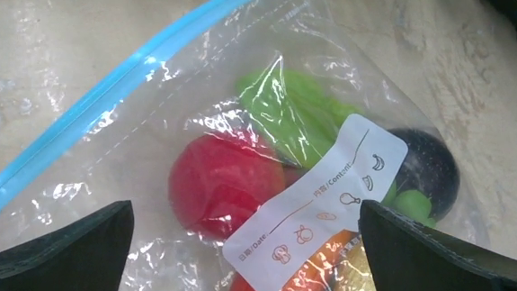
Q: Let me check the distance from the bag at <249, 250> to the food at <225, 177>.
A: I'd say 0.042 meters.
